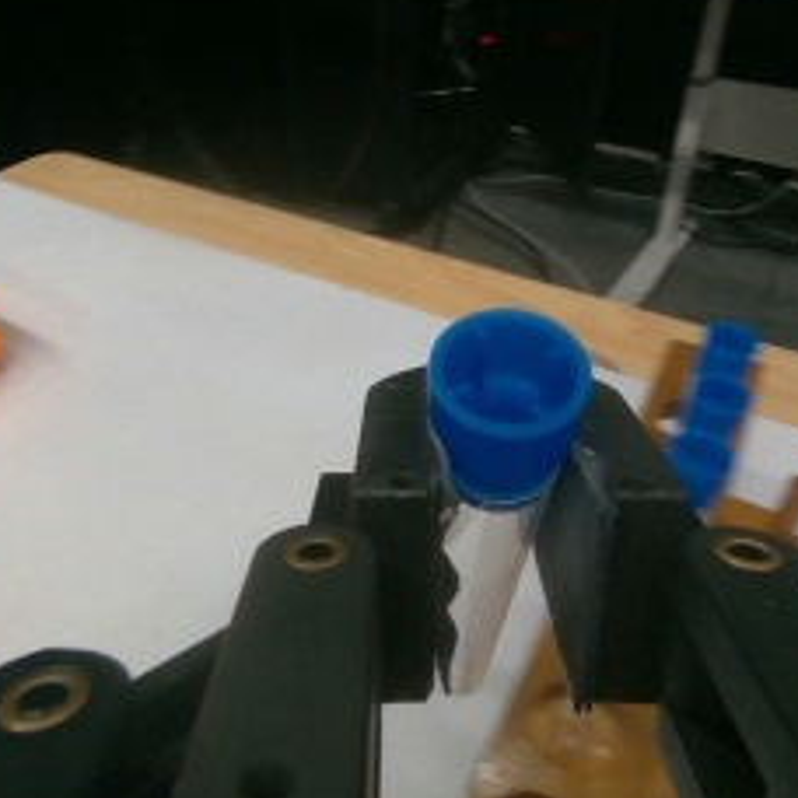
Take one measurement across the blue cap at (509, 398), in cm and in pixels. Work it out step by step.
True span ≈ 2.3 cm
Edge pixels: (509, 309), (509, 505)
Span in pixels = 505 − 309 = 196 px
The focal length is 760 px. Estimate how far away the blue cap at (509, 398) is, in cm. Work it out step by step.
Depth = focal length × true span / span in pixels = 760 × 2.3 / 196 = 8.9 cm
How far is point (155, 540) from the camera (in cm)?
32.6
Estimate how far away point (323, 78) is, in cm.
153.4
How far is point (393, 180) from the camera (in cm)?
166.8
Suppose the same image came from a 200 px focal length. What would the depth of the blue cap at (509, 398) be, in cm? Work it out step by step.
Depth = focal length × true span / span in pixels = 200 × 2.3 / 196 = 2.3 cm
